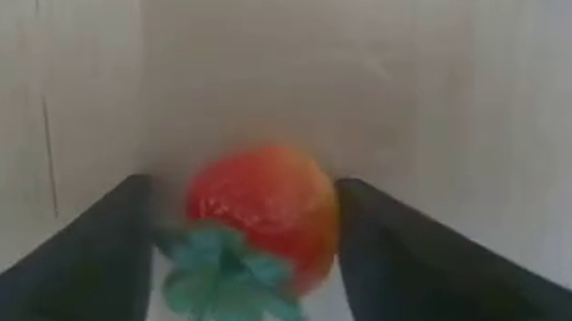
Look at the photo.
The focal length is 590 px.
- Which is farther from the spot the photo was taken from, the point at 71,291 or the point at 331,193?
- The point at 331,193 is more distant.
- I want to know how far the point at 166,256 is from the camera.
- Looks like 10.8 cm.
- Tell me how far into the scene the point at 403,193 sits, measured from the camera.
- I'd say 11.2 cm.
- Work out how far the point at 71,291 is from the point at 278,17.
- 5.7 cm or so.
